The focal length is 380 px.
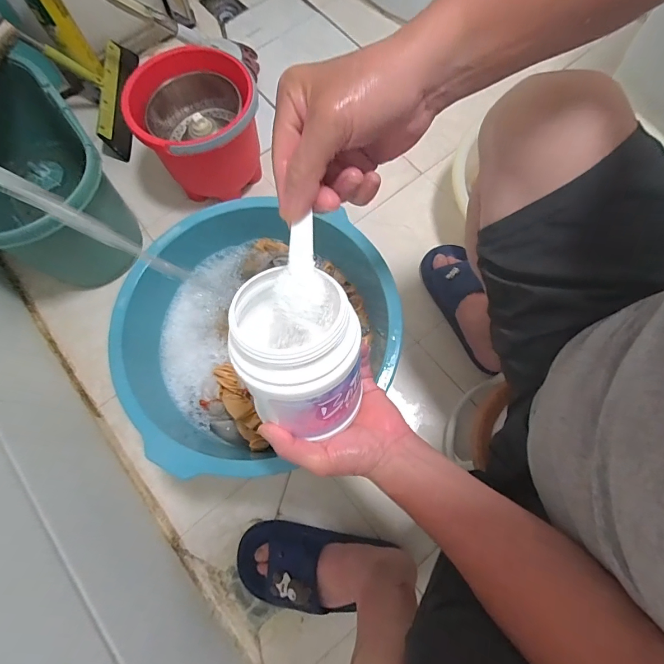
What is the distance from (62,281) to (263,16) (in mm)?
878

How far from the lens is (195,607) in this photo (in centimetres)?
61.6

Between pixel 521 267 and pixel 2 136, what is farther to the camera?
pixel 2 136

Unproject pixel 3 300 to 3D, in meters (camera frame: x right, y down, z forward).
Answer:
(-0.636, -0.061, 0.742)

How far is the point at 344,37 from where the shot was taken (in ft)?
3.360

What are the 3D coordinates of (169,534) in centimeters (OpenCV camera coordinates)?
(-28.8, 35.9, 68.0)

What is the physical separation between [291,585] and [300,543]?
0.058m

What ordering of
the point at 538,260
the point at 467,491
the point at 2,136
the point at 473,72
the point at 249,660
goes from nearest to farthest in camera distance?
the point at 473,72
the point at 467,491
the point at 538,260
the point at 249,660
the point at 2,136

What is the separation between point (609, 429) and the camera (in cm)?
27.2

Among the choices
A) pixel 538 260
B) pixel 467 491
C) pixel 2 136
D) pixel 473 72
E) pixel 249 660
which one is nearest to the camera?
pixel 473 72

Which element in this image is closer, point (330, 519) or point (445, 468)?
point (445, 468)

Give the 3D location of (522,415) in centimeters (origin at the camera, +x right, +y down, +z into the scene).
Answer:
(23.4, 10.2, 47.2)

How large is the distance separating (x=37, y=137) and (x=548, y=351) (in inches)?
42.43

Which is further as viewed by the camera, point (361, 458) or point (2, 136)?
point (2, 136)

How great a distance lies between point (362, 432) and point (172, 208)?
0.740m

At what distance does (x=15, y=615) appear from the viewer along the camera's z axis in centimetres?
38.9

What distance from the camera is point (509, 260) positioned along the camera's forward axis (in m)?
0.412

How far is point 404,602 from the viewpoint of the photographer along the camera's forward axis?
0.478 meters

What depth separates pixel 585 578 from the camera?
0.939ft

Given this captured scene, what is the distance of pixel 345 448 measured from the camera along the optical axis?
36.5 centimetres

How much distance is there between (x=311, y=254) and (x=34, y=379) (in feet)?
2.038

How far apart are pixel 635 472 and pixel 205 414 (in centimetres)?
51.1

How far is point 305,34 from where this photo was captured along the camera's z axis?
3.389 ft
